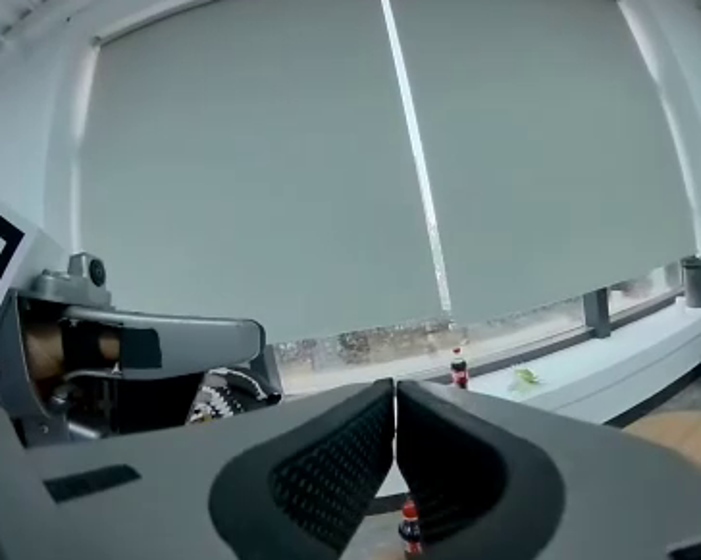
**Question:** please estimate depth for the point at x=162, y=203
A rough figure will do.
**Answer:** Roughly 130 cm.

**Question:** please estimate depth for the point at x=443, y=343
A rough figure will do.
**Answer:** Roughly 141 cm.

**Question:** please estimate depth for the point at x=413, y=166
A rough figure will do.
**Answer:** Roughly 119 cm.

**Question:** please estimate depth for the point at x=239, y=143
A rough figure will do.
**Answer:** Roughly 124 cm.

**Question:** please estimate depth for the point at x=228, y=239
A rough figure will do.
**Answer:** Roughly 128 cm.

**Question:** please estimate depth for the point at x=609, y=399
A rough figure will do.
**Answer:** Roughly 101 cm.

